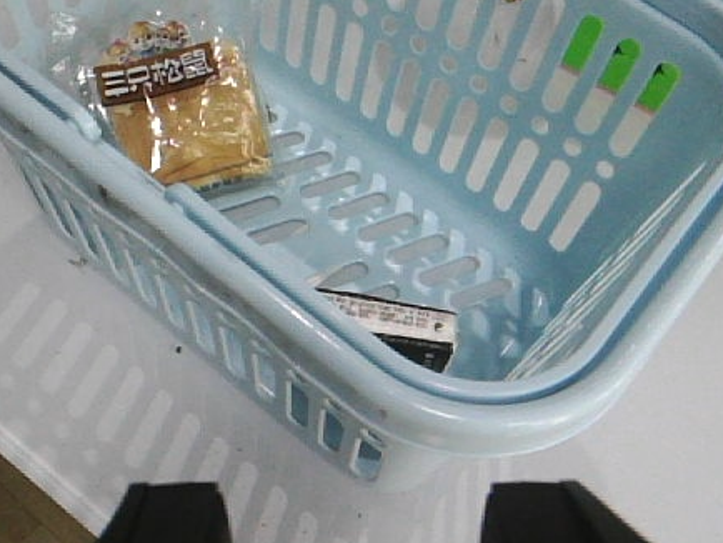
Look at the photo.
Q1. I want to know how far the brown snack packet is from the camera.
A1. 414 mm

